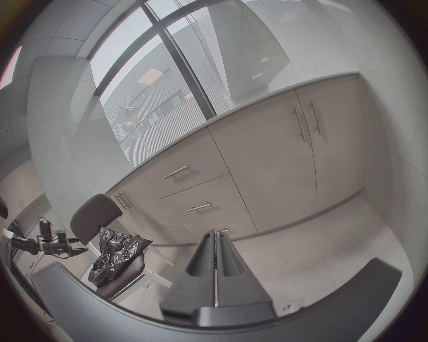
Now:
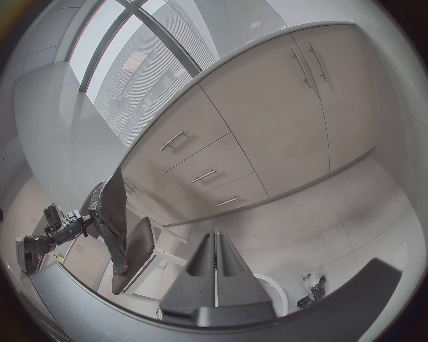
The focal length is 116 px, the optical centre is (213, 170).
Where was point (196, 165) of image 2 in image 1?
[194, 196]
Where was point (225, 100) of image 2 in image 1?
[228, 145]
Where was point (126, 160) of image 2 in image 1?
[128, 178]
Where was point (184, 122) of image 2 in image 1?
[189, 158]
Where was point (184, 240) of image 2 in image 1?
[171, 263]
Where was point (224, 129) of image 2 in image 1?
[224, 170]
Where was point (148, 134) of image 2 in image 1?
[154, 161]
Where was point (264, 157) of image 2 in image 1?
[256, 197]
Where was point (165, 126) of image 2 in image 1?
[171, 157]
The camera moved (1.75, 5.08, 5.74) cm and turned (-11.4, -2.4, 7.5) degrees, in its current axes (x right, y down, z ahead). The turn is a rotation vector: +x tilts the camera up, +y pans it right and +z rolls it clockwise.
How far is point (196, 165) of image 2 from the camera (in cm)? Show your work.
Same point in image 1: (194, 196)
Lens distortion: small
Corrected for the turn = (194, 196) rotated by (11.4, 2.4, -7.5) degrees = (201, 174)
Disparity in y = 174 - 165 = 9 px, too small to triangulate
Estimated depth ≈ 54.8 cm
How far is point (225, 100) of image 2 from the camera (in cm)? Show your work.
Same point in image 1: (228, 145)
Lens distortion: too large to triangulate
Estimated depth ≈ 36.0 cm
